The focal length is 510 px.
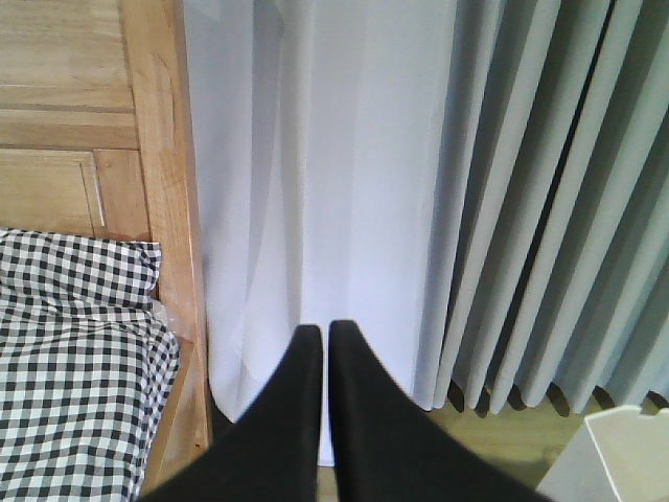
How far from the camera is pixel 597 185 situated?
1.035 metres

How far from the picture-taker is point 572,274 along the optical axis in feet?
3.665

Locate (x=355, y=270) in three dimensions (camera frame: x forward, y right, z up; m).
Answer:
(0.940, 0.060, -0.074)

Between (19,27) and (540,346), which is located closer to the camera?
(19,27)

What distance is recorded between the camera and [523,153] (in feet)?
3.327

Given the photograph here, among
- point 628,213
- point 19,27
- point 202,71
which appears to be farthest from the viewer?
point 628,213

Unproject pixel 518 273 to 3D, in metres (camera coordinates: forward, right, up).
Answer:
(1.097, 0.413, -0.092)

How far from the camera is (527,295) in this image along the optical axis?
111.0 cm

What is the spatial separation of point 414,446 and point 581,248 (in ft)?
3.762

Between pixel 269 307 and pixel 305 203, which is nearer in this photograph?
pixel 305 203

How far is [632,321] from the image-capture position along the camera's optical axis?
4.053ft

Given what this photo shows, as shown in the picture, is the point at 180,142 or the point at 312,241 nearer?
the point at 180,142

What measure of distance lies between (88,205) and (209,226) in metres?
0.200

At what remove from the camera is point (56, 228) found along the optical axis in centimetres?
79.5

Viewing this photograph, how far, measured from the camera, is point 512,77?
89.3 cm

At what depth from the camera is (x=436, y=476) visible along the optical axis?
0.206 ft

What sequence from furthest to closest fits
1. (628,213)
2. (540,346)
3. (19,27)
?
1. (540,346)
2. (628,213)
3. (19,27)

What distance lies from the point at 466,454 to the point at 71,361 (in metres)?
0.673

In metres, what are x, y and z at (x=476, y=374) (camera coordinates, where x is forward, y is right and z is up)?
(1.248, 0.367, -0.347)

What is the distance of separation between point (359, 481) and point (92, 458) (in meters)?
0.598

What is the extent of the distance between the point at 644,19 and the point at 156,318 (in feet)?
3.159

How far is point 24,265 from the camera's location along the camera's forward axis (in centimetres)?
74.6

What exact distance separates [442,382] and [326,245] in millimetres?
564
